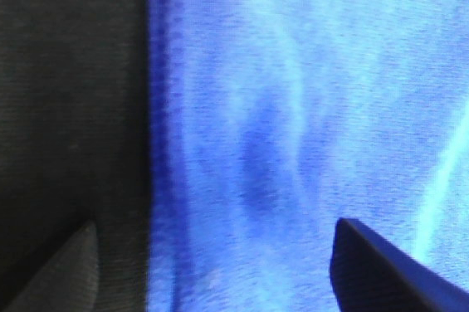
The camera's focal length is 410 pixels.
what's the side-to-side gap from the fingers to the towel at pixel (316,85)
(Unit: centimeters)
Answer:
3 to the right
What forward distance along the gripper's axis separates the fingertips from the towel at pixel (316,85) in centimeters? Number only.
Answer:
3
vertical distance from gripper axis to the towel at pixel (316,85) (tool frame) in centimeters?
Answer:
4 up
